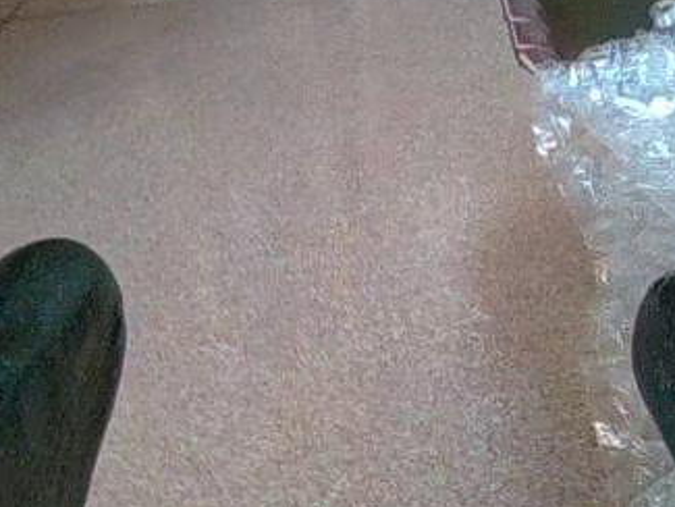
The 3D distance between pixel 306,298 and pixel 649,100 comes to three inches.
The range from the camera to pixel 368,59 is ten inches.
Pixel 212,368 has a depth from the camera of six inches.
